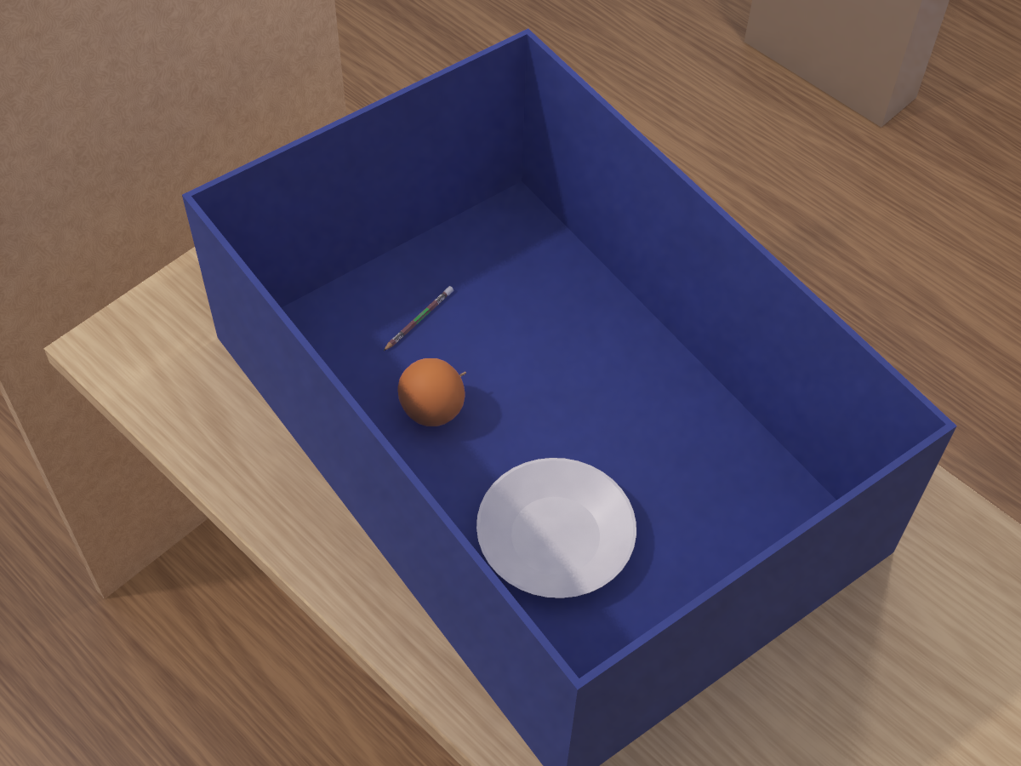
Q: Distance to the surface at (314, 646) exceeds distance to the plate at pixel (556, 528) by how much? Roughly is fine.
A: Around 0.8m
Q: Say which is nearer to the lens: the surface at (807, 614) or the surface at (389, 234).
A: The surface at (807, 614)
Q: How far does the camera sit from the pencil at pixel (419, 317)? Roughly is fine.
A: Around 1.5m
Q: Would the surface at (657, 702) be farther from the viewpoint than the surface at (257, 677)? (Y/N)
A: N
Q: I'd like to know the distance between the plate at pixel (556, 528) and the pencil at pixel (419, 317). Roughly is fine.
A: Around 0.3m
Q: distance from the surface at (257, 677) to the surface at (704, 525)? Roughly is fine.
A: Around 1.0m
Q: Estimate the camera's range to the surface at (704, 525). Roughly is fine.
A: Around 1.4m
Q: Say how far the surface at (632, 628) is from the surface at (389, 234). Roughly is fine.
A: Around 0.5m
